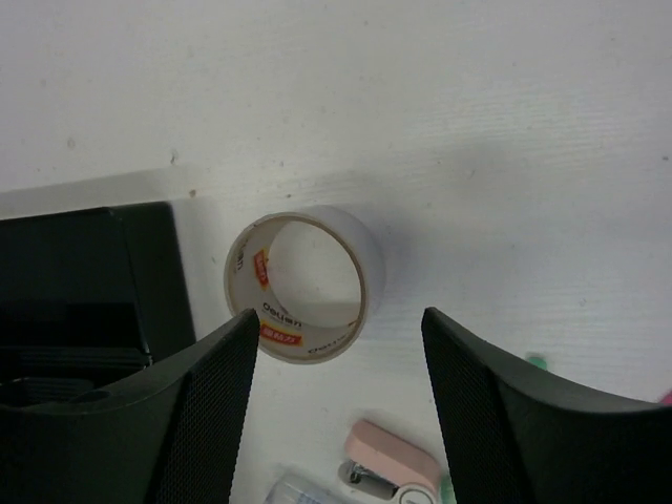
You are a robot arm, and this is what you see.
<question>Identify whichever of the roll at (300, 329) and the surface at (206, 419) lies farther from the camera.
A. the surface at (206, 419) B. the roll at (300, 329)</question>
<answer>B. the roll at (300, 329)</answer>
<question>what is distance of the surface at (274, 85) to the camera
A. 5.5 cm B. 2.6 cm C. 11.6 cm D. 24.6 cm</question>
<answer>D. 24.6 cm</answer>
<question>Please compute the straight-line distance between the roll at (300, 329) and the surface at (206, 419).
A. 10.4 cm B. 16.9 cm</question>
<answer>B. 16.9 cm</answer>
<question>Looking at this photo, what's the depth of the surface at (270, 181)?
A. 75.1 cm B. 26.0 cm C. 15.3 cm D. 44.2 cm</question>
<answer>B. 26.0 cm</answer>
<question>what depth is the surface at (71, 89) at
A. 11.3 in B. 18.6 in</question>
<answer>A. 11.3 in</answer>
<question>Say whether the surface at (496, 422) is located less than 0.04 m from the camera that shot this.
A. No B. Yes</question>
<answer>A. No</answer>
